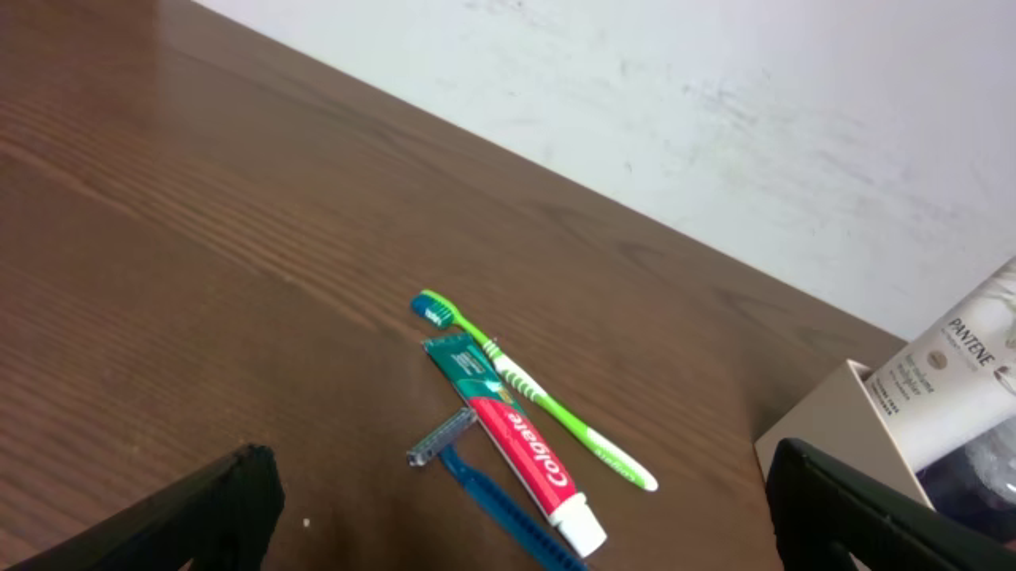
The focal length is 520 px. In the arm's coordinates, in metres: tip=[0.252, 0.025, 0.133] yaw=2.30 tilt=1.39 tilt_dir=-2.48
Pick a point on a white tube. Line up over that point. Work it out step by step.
White tube: at (943, 386)
Spot straight below the gripper: below the image
Gap right in the image ≈ 0.241 m
Gap up in the image ≈ 0.120 m
Image right, in the arm's axes = (cos(yaw), sin(yaw)) = (cos(2.30), sin(2.30)) = (-0.666, 0.746)
Image up, in the arm's axes = (-sin(yaw), cos(yaw)) = (-0.746, -0.666)
Move = gap right * image right + gap up * image up = 0.241 * (-0.666, 0.746) + 0.120 * (-0.746, -0.666) = (-0.250, 0.100) m
Goal = tip + move = (0.252, 0.025) + (-0.250, 0.100) = (0.002, 0.125) m
Distance to move = sqrt((-0.250)^2 + 0.100^2) = 0.269 m
Lined up to begin with (within 0.02 m)? 0.269 >= 0.02, so no
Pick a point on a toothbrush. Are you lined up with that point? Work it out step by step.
Toothbrush: at (432, 306)
Spot straight below the gripper: below the image
Gap right in the image ≈ -0.001 m
Gap up in the image ≈ 0.200 m
Image right, in the arm's axes = (cos(yaw), sin(yaw)) = (cos(2.30), sin(2.30)) = (-0.666, 0.746)
Image up, in the arm's axes = (-sin(yaw), cos(yaw)) = (-0.746, -0.666)
Move = gap right * image right + gap up * image up = -0.001 * (-0.666, 0.746) + 0.200 * (-0.746, -0.666) = (-0.149, -0.134) m
Goal = tip + move = (0.252, 0.025) + (-0.149, -0.134) = (0.103, -0.109) m
Distance to move = sqrt((-0.149)^2 + (-0.134)^2) = 0.200 m
Lined up (within 0.02 m)? 0.200 >= 0.02, so no
